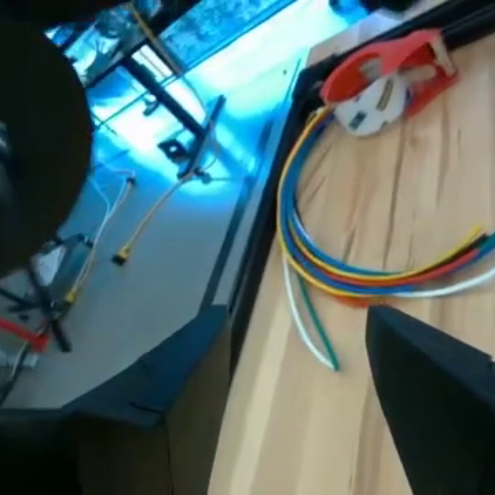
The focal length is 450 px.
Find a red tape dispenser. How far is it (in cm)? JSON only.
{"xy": [391, 77], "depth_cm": 44.8}
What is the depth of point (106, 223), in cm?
322.6
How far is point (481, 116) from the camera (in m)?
0.402
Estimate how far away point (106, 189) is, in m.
3.658
